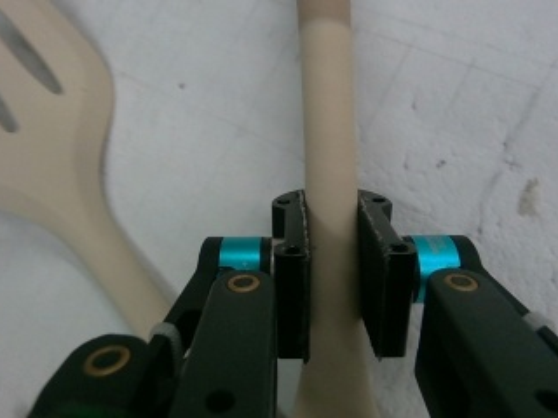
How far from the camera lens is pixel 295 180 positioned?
0.391 feet

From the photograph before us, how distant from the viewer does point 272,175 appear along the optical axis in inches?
4.78

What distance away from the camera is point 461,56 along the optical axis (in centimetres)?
11.2

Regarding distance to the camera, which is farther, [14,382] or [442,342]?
[14,382]

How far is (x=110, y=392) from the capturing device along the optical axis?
0.162 ft

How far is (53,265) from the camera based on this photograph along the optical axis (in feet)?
0.461

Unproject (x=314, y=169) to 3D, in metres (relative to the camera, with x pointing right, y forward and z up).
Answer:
(0.009, 0.095, 0.010)

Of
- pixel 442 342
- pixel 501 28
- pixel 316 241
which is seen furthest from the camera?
pixel 501 28

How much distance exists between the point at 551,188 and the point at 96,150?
151 mm

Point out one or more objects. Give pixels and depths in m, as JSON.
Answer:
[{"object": "long beige utensil", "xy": [326, 105], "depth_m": 0.098}]

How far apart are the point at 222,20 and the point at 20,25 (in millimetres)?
90

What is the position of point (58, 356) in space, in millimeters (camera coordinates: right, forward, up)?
(-77, 133, -51)

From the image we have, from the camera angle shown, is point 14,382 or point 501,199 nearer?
point 501,199

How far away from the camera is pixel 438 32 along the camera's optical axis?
0.378 ft

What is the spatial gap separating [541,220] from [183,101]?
120 millimetres

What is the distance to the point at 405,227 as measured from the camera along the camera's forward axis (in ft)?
0.363

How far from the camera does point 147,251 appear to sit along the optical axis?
0.426ft

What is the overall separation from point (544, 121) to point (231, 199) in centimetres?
9.5
